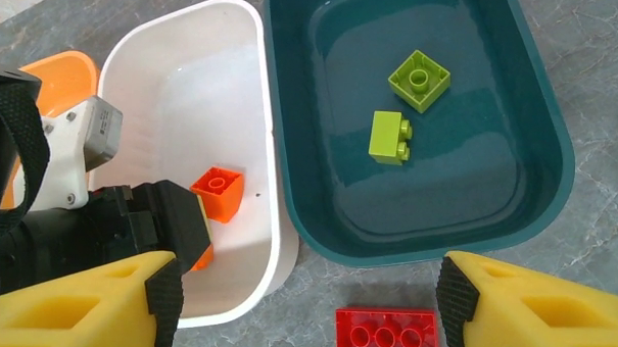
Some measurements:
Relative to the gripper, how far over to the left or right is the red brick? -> 5.1 centimetres to the right
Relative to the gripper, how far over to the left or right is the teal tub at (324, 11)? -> 1.4 centimetres to the right
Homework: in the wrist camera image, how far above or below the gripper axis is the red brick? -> 16.2 centimetres down
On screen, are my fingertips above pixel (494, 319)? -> yes
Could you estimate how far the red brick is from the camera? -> roughly 25.3 centimetres
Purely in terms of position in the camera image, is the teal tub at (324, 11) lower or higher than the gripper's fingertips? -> higher
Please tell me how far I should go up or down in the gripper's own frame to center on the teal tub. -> 0.4 centimetres up
